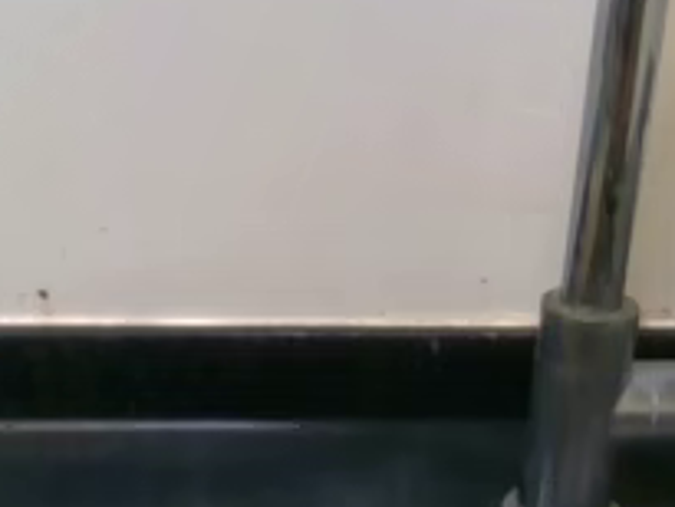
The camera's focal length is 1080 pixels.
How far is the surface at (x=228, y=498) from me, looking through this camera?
435 millimeters.
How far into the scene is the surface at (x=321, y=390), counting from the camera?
491 millimeters.
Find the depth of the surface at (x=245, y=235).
483 millimeters.
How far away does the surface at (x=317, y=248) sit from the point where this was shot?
487 millimeters.
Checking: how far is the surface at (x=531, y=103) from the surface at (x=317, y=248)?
111 millimeters.
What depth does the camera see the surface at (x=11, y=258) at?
481 millimeters.
